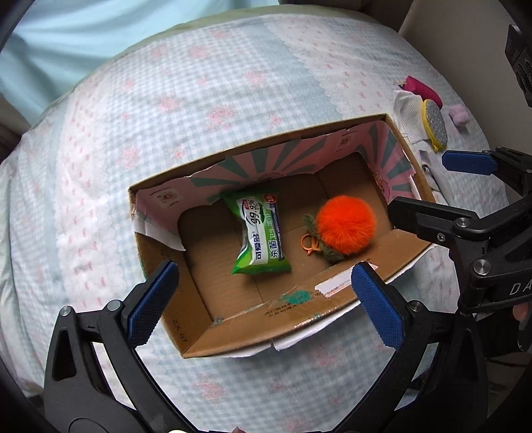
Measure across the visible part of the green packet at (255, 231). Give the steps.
Actual span ≈ 9.5 cm
Opposite edges: (250, 192), (261, 271)
Span in the image = √((261 − 250)² + (271 − 192)²) = 80 px
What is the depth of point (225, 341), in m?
0.152
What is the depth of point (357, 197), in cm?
28.3
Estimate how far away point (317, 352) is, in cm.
22.7
